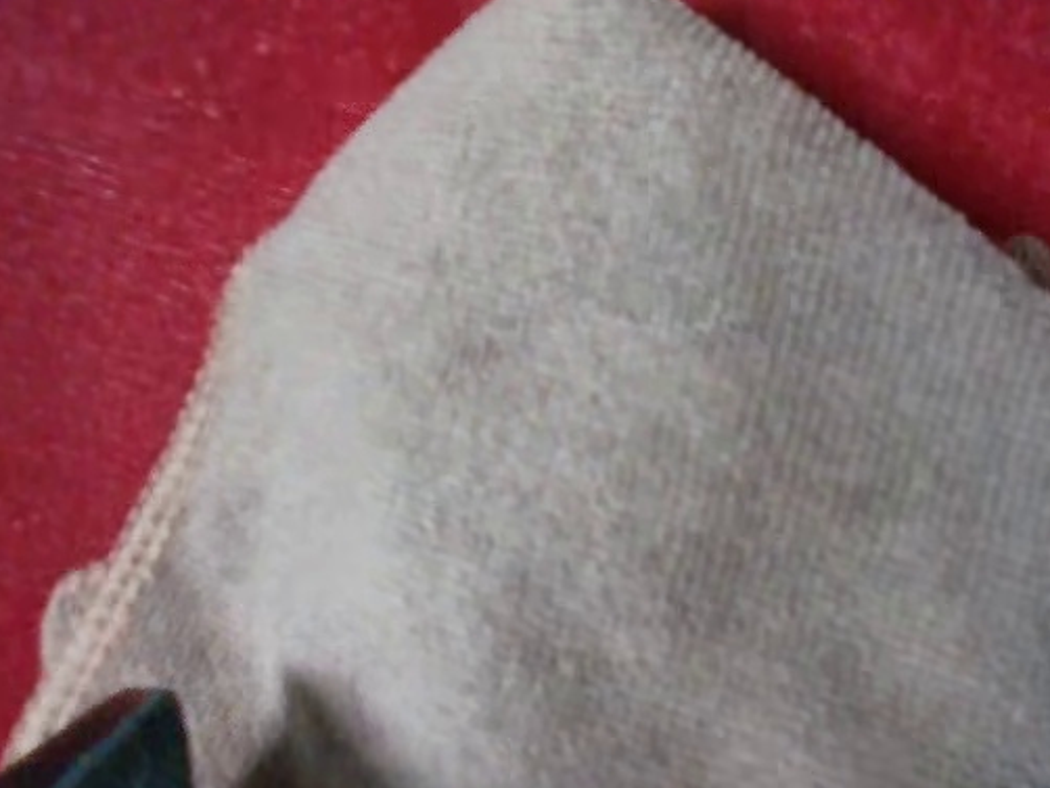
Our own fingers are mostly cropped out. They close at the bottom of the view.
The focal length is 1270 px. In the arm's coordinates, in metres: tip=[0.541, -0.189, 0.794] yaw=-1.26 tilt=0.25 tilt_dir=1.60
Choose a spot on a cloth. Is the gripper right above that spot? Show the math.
Cloth: pixel (666, 502)
Where the gripper would land: (674, 754)
Error right in the picture ~ -0.002 m
Error up in the picture ~ 0.023 m
Picture right, in the arm's axes = (cos(yaw), sin(yaw)) = (cos(-1.26), sin(-1.26)) = (0.306, -0.952)
Picture up, in the arm's axes = (-sin(yaw), cos(yaw)) = (0.952, 0.306)
Move = error right * picture right + error up * picture up = -0.002 * (0.306, -0.952) + 0.023 * (0.952, 0.306) = (0.021, 0.009) m
Goal = tip + move = (0.541, -0.189) + (0.021, 0.009) = (0.562, -0.180) m
Length of the move = sqrt(0.021**2 + 0.009**2) = 0.023 m
Lined up (within 0.02 m)? 0.023 >= 0.02, so no
